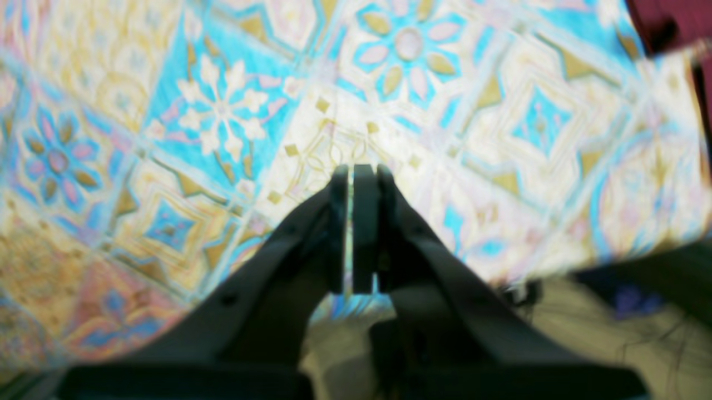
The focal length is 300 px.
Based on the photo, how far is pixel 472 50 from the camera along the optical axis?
0.17 m

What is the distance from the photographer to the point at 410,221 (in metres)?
0.09

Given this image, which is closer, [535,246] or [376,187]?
[376,187]

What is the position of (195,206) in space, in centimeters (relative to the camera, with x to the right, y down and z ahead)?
(-11.4, 0.2, 20.8)

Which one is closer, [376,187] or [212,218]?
[376,187]

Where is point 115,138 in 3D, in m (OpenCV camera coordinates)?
(-0.169, -0.045, 0.206)

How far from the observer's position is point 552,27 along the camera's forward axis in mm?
165

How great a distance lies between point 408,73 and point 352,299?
0.491 feet

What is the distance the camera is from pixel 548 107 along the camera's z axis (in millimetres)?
174

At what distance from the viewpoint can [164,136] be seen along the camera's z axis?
0.20 metres

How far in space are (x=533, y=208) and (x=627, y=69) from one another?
0.296 ft

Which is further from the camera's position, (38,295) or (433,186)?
(38,295)

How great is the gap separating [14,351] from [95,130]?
0.22 metres

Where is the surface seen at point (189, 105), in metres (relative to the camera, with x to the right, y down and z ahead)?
(-0.111, -0.064, 0.196)

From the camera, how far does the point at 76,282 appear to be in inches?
9.08

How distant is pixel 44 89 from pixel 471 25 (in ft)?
0.94

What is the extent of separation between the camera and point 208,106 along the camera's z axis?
19.4cm

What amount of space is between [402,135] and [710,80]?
0.561ft

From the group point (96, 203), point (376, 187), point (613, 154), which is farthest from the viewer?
point (96, 203)

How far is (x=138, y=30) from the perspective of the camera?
19.1 cm

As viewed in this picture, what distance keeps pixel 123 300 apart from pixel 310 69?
0.22 meters

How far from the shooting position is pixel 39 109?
20.9cm

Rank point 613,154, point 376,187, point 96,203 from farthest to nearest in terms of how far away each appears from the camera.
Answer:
point 96,203, point 613,154, point 376,187
